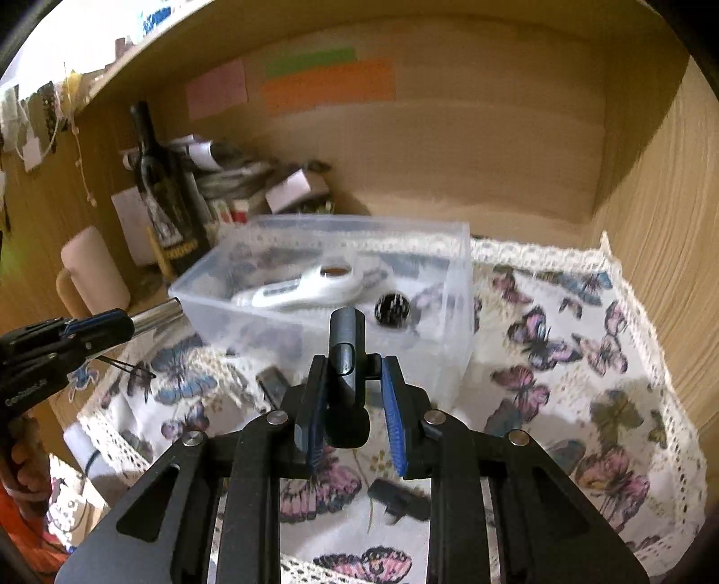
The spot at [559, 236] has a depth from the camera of 34.6 cm.
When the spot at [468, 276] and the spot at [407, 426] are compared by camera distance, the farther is the spot at [468, 276].
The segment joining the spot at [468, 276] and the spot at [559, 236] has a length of 30.4 cm.
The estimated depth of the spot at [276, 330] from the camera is 19.5 cm.
